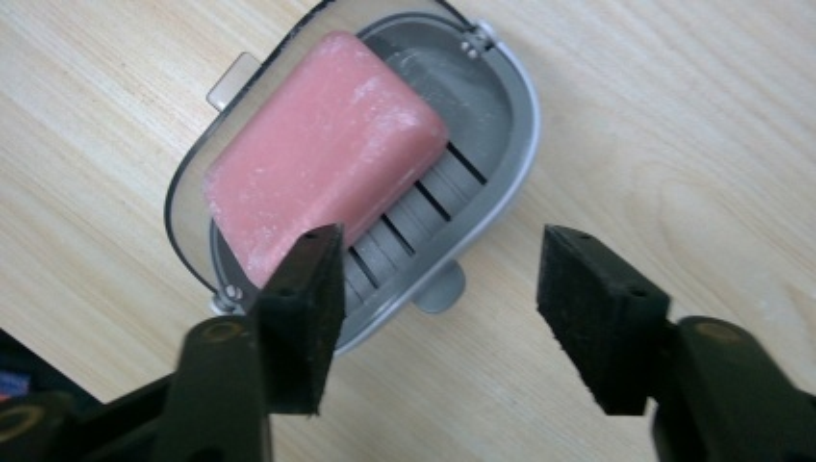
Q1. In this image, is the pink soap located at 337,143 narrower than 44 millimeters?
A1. Nope.

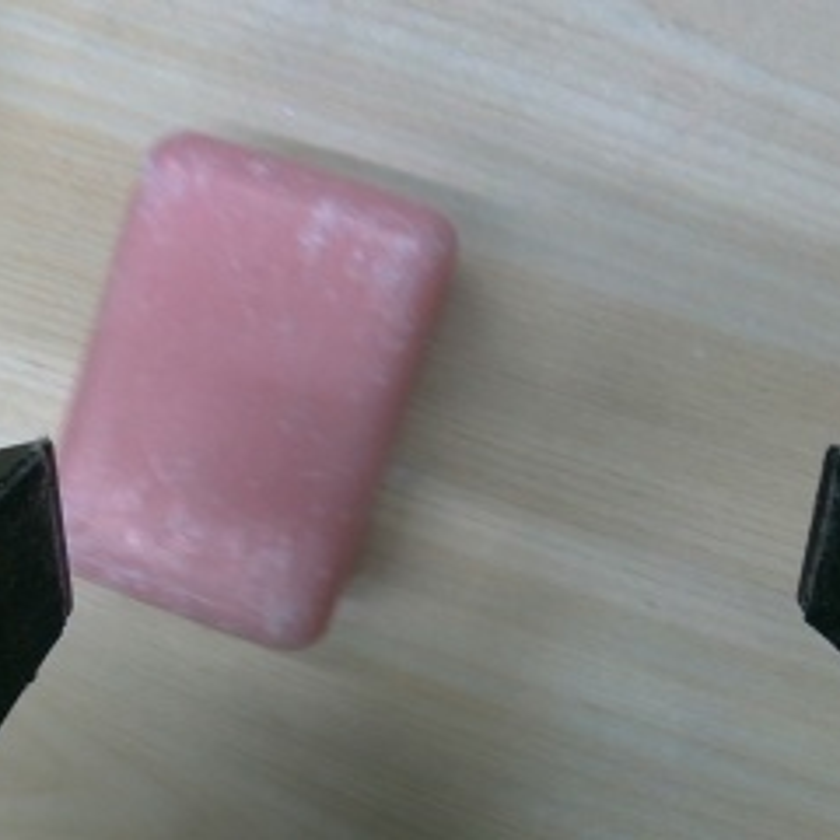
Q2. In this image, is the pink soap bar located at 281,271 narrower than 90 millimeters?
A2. Yep.

